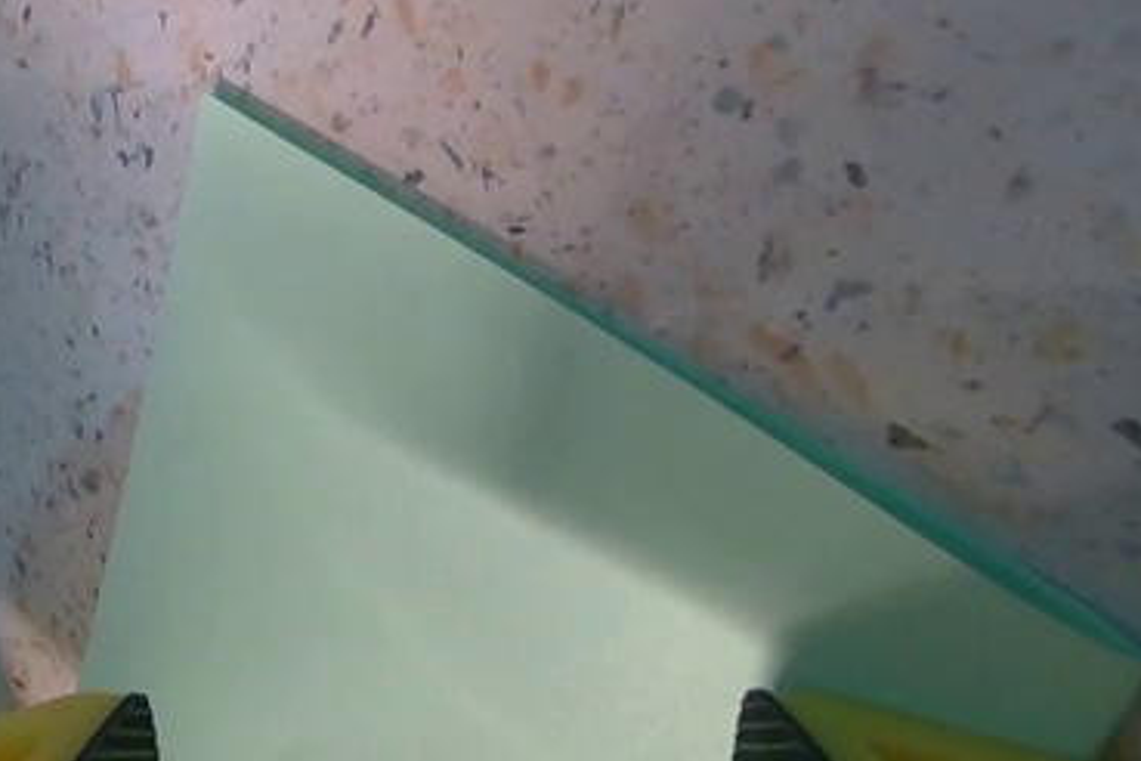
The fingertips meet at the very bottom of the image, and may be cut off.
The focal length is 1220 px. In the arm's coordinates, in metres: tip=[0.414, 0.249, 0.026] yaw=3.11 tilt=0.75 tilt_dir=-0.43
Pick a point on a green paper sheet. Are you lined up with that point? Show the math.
Green paper sheet: at (459, 576)
Where the gripper would land if lowered straight down: (575, 669)
Error right in the image ≈ -0.013 m
Error up in the image ≈ 0.006 m
Image right, in the arm's axes = (cos(yaw), sin(yaw)) = (cos(3.11), sin(3.11)) = (-1.000, 0.032)
Image up, in the arm's axes = (-sin(yaw), cos(yaw)) = (-0.032, -1.000)
Move = error right × image right + error up × image up = -0.013 × (-1.000, 0.032) + 0.006 × (-0.032, -1.000) = (0.013, -0.006) m
Goal = tip + move = (0.414, 0.249) + (0.013, -0.006) = (0.427, 0.243) m
Distance to move = √(0.013² + (-0.006)²) = 0.014 m
Lined up (within 0.02 m)? 0.014 < 0.02, so yes
